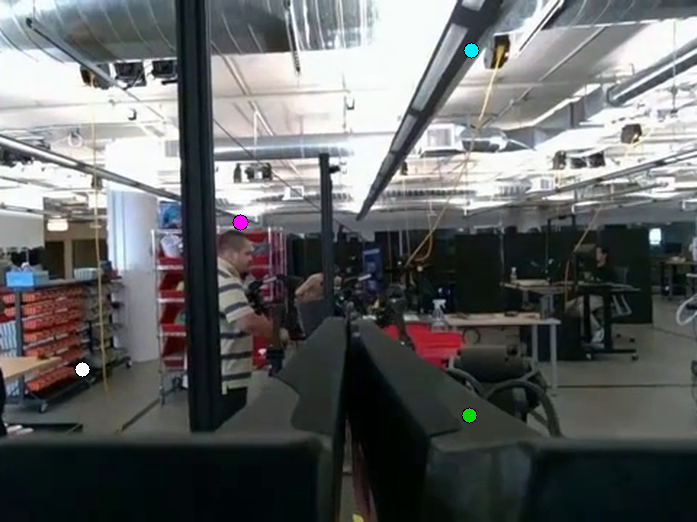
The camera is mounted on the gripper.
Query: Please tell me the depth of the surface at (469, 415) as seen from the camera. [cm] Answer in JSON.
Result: {"estimate_cm": 7}
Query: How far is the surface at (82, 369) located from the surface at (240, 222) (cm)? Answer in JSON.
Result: {"estimate_cm": 228}
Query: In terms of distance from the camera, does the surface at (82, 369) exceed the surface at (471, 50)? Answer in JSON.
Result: {"estimate": true}
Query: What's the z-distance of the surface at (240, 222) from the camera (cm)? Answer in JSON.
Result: {"estimate_cm": 509}
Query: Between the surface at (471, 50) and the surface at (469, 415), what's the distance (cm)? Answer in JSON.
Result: {"estimate_cm": 262}
